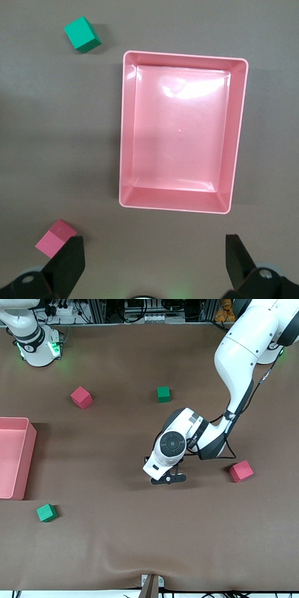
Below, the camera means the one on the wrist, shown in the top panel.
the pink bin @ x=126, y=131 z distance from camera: 54 cm
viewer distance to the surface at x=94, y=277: 69 cm
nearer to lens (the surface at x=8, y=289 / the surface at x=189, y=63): The surface at x=8, y=289
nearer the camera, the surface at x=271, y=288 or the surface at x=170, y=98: The surface at x=271, y=288
